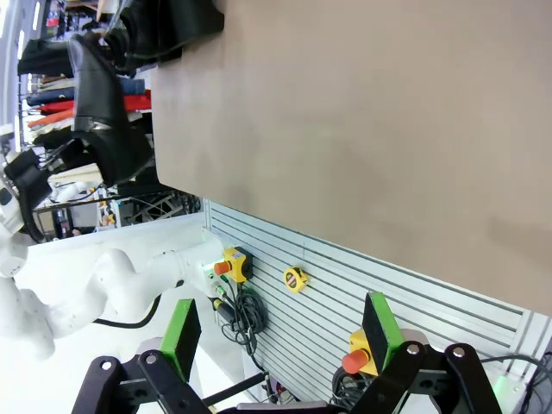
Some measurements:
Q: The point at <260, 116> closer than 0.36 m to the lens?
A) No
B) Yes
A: A
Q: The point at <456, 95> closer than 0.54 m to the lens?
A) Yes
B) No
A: A
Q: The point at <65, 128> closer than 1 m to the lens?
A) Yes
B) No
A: B
